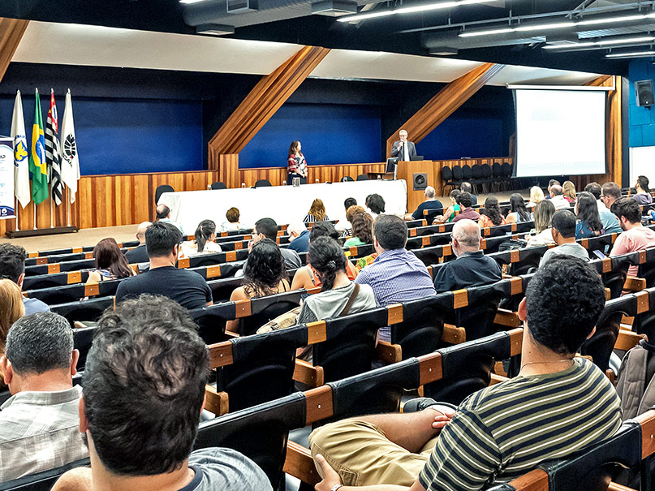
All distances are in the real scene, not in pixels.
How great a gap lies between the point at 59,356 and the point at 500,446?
1219 mm

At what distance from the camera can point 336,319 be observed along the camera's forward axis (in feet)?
10.6

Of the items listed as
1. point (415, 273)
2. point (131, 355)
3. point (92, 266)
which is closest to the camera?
point (131, 355)

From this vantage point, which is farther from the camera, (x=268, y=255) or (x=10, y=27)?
(x=10, y=27)

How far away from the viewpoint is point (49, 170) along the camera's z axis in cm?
1196

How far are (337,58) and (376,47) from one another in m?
0.98

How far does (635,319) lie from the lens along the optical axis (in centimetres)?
359

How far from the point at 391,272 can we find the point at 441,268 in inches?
21.2

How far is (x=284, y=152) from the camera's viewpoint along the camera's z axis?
675 inches

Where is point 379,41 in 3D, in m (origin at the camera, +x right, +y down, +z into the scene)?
(0.98, -3.84, 14.04)

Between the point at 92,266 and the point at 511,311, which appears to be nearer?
the point at 511,311

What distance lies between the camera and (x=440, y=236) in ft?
24.4

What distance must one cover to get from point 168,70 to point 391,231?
11111 mm

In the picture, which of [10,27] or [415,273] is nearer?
[415,273]

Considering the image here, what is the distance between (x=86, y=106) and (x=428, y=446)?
1303 cm

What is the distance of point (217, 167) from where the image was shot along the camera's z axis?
48.8 ft

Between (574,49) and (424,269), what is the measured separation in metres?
14.5

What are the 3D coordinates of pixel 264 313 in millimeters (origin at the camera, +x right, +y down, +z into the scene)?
(-338, 364, 4007)

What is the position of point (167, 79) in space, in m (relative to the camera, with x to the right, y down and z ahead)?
(-3.12, -3.24, 14.57)

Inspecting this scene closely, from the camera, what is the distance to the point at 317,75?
15.5 metres

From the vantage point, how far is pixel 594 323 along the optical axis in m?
1.92

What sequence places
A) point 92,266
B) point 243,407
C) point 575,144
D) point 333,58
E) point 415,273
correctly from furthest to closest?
point 575,144
point 333,58
point 92,266
point 415,273
point 243,407

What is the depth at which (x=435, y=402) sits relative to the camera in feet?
7.45
